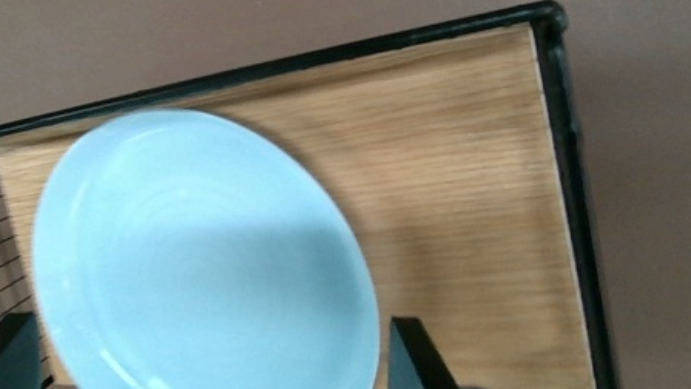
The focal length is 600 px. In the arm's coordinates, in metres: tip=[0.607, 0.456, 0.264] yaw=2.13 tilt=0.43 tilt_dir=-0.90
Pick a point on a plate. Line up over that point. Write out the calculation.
Plate: at (205, 297)
Spot straight below the gripper: (321, 228)
Gap right in the image ≈ -0.056 m
Gap up in the image ≈ -0.042 m
Image right, in the arm's axes = (cos(yaw), sin(yaw)) = (cos(2.13), sin(2.13)) = (-0.531, 0.848)
Image up, in the arm's axes = (-sin(yaw), cos(yaw)) = (-0.848, -0.531)
Move = gap right × image right + gap up × image up = -0.056 × (-0.531, 0.848) + (-0.042) × (-0.848, -0.531) = (0.065, -0.025) m
Target = tip + move = (0.607, 0.456) + (0.065, -0.025) = (0.672, 0.431) m
Length of the move = √(0.065² + (-0.025)²) = 0.070 m
Lined up before moving (within 0.02 m)? 0.070 ≥ 0.02, so no
